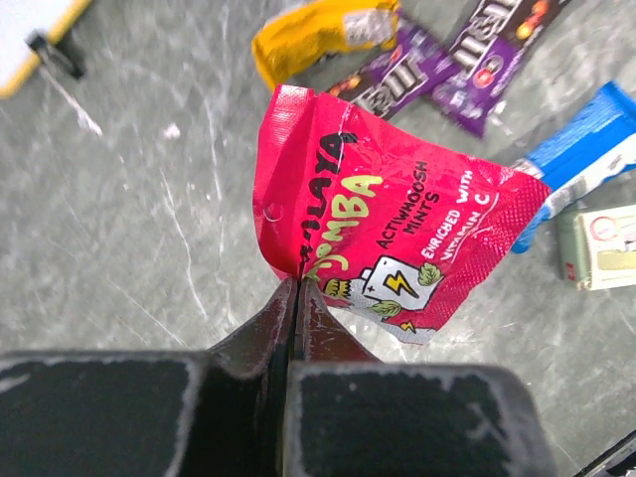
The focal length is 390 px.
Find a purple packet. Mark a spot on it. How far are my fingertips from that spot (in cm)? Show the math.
Where the fingertips would meet: pixel (320, 290), depth ≈ 14.9 cm
Purple packet: pixel (489, 49), depth ≈ 26.4 cm
Ahead = object depth - fingertip depth = 26.4 - 14.9 = 11.5 cm
Right of the fingertips ≈ 11.7 cm
Down from the fingertips ≈ -15.0 cm
Total distance = √(ahead² + right² + down²) = √(11.5² + 11.7² + (-15.0)²) = 22.2 cm
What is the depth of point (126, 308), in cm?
34.5
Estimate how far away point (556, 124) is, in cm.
28.5
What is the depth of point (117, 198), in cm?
33.5
